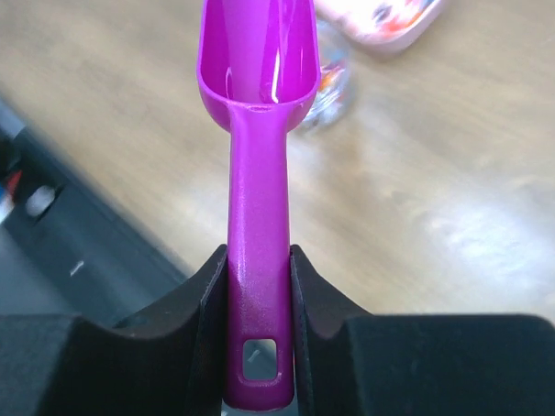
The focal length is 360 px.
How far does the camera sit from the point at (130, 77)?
42.7 cm or so.
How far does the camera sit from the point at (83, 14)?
45.4 cm or so.
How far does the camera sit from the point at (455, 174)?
32.2 cm or so.
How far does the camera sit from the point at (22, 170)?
46.4 cm or so.
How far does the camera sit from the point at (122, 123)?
42.7 cm or so.
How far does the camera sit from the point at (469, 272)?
31.4 cm or so.
